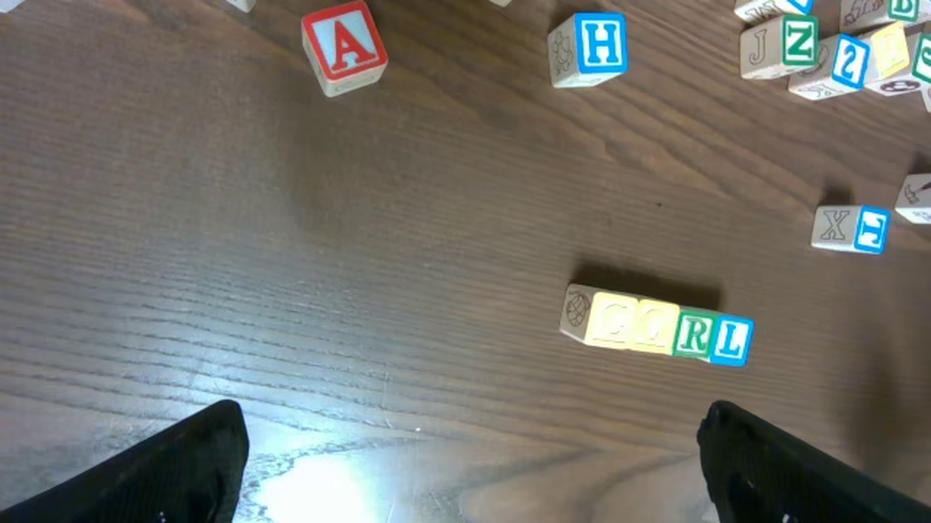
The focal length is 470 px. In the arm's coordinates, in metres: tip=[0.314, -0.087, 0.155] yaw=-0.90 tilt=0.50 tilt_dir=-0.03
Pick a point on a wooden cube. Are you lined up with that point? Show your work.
Wooden cube: pixel (344, 48)
Going straight down, the gripper lands at: (363, 302)
Gap right in the image ≈ -0.011 m
Gap up in the image ≈ 0.118 m
Image right, in the arm's axes = (cos(yaw), sin(yaw)) = (cos(-0.90), sin(-0.90)) = (0.622, -0.783)
Image up, in the arm's axes = (-sin(yaw), cos(yaw)) = (0.783, 0.622)
Move = gap right · image right + gap up · image up = -0.011 · (0.622, -0.783) + 0.118 · (0.783, 0.622) = (0.086, 0.082) m
Goal = tip + move = (0.314, -0.087) + (0.086, 0.082) = (0.400, -0.005) m
Length of the move = √(0.086² + 0.082²) = 0.119 m
Lined up (within 0.02 m)? 0.119 ≥ 0.02, so no
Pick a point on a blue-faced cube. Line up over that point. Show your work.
Blue-faced cube: pixel (586, 44)
Going straight down, the gripper lands at: (363, 302)
Gap right in the image ≈ 0.108 m
Gap up in the image ≈ 0.134 m
Image right, in the arm's axes = (cos(yaw), sin(yaw)) = (cos(-0.90), sin(-0.90)) = (0.622, -0.783)
Image up, in the arm's axes = (-sin(yaw), cos(yaw)) = (0.783, 0.622)
Move = gap right · image right + gap up · image up = 0.108 · (0.622, -0.783) + 0.134 · (0.783, 0.622) = (0.172, -0.001) m
Goal = tip + move = (0.314, -0.087) + (0.172, -0.001) = (0.486, -0.088) m
Length of the move = √(0.172² + (-0.001)²) = 0.172 m
Already lined up (within 0.02 m)? 0.172 ≥ 0.02, so no
